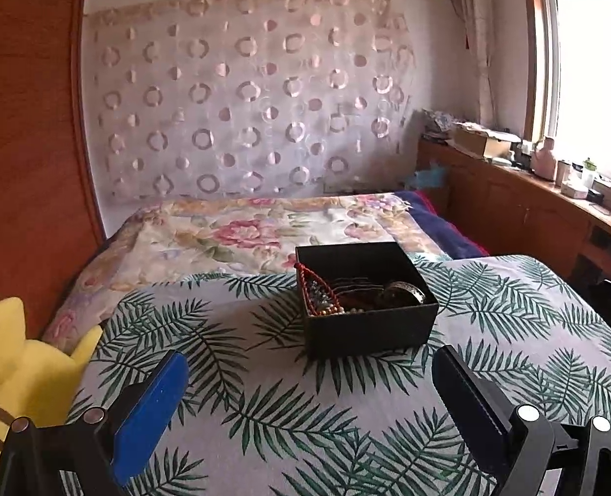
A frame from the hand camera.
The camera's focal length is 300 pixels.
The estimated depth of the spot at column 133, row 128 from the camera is 1.75 m.
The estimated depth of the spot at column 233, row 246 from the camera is 1.06 m.
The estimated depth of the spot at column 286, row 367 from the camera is 0.27 m.
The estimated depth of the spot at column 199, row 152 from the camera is 1.94 m.
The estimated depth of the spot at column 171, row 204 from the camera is 1.35 m.
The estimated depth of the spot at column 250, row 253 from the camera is 1.03 m.
